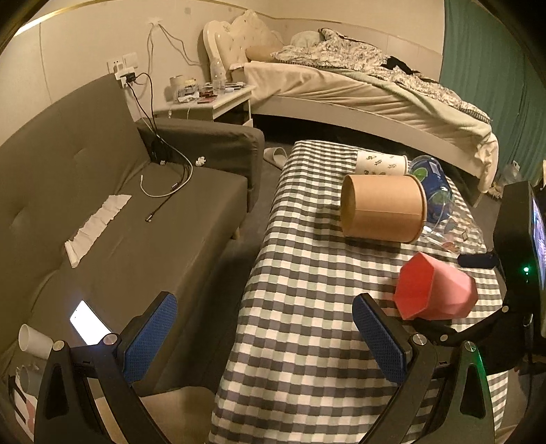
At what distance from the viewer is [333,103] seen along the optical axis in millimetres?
1107

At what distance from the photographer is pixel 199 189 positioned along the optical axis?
641mm

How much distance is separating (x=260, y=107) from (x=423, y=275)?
1373mm

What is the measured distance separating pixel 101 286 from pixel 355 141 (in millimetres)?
1678

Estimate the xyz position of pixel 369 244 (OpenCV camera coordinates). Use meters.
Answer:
(0.120, 0.026, 0.247)

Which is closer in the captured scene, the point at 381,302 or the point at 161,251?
the point at 381,302

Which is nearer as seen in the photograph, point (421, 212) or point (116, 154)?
point (421, 212)

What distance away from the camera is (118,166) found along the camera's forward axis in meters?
0.635

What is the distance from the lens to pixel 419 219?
194mm

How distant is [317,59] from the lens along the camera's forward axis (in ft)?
3.421

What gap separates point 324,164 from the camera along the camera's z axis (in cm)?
36.9

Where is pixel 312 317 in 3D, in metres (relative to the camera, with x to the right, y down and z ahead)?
(0.038, 0.090, 0.186)

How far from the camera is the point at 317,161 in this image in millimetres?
373

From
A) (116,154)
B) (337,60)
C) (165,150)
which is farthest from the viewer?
(337,60)

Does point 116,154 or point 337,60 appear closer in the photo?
point 116,154

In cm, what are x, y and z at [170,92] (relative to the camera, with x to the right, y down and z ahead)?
(-56.3, -73.7, 93.5)

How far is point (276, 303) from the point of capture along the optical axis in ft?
0.639

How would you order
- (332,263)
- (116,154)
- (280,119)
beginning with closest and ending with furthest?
(332,263) → (116,154) → (280,119)

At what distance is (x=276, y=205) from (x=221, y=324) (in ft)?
1.783

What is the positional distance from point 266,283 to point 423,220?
0.609ft

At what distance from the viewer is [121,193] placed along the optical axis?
0.635 metres

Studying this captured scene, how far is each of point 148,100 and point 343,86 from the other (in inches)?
42.20

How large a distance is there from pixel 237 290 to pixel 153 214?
1.308 ft
